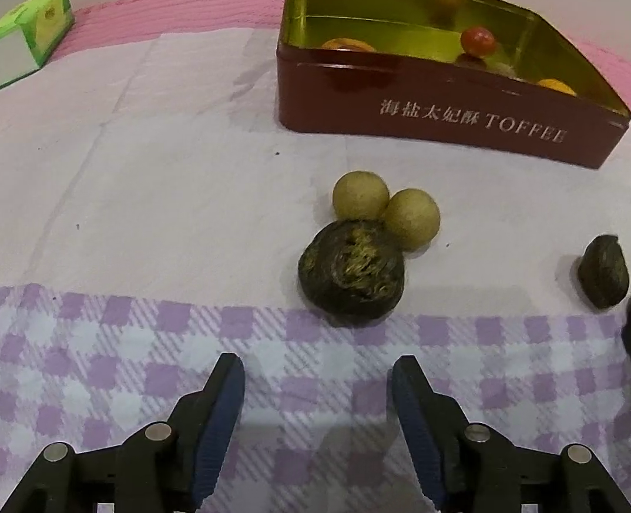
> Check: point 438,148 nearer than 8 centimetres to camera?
No.
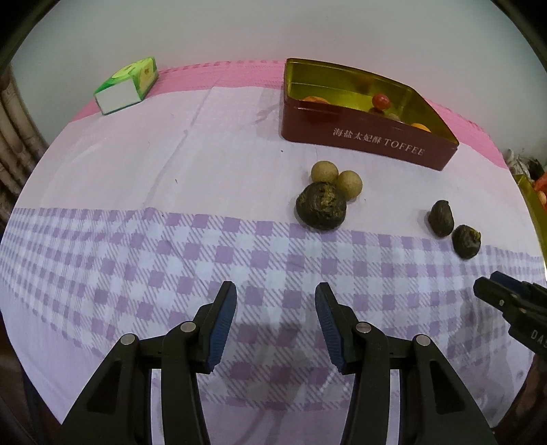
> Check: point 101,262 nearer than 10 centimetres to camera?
No.
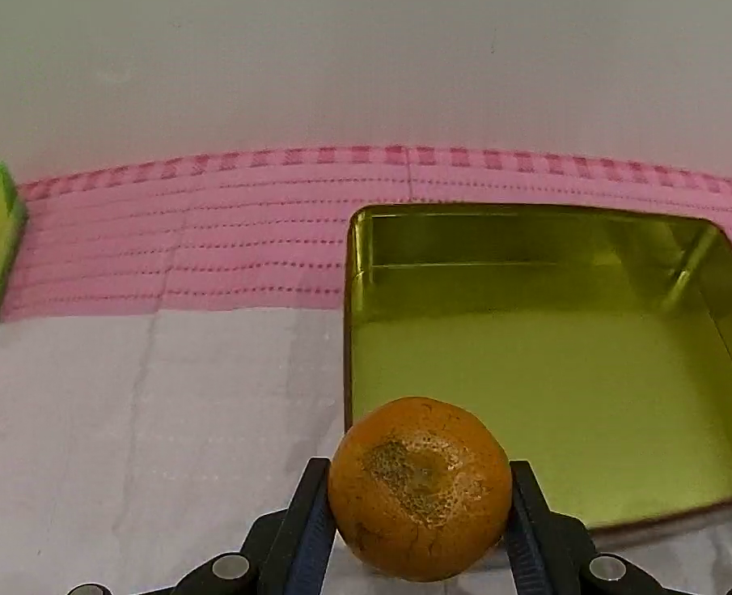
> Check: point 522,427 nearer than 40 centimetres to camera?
Yes.
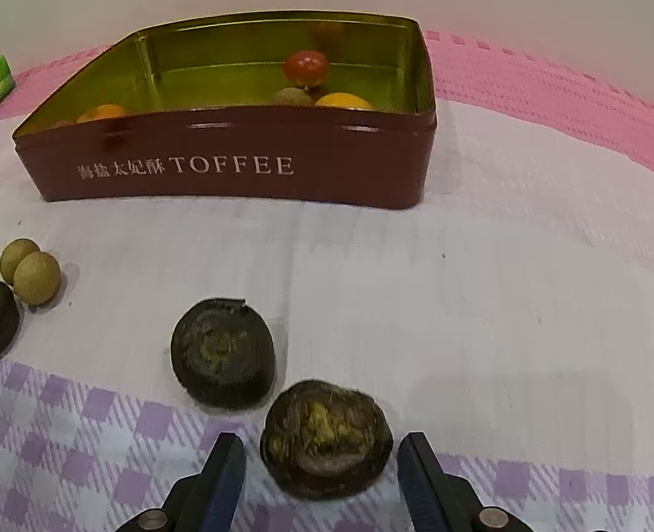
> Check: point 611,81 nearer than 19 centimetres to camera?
No.
